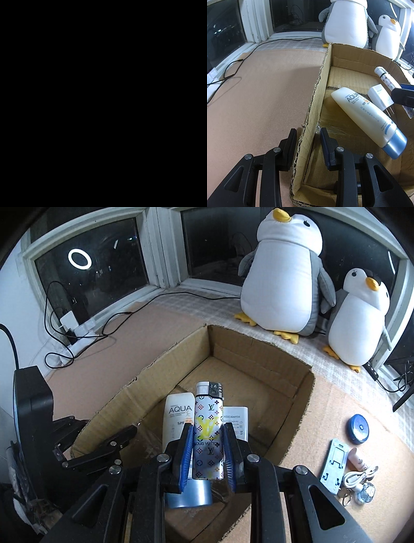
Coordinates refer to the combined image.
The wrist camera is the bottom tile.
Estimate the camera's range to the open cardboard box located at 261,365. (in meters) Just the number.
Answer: 0.212
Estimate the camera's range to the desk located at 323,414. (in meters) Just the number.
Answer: 0.192
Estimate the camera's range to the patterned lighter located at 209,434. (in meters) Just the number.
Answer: 0.112
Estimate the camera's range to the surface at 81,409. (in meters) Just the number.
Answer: 0.224
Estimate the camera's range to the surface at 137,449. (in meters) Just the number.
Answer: 0.180
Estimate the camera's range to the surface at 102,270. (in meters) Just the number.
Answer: 0.324
